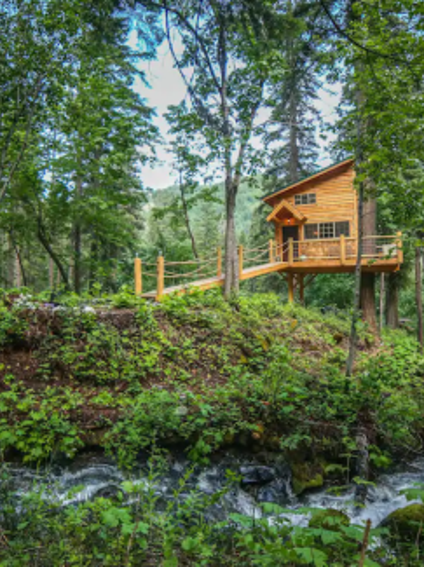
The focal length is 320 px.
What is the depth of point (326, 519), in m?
2.318
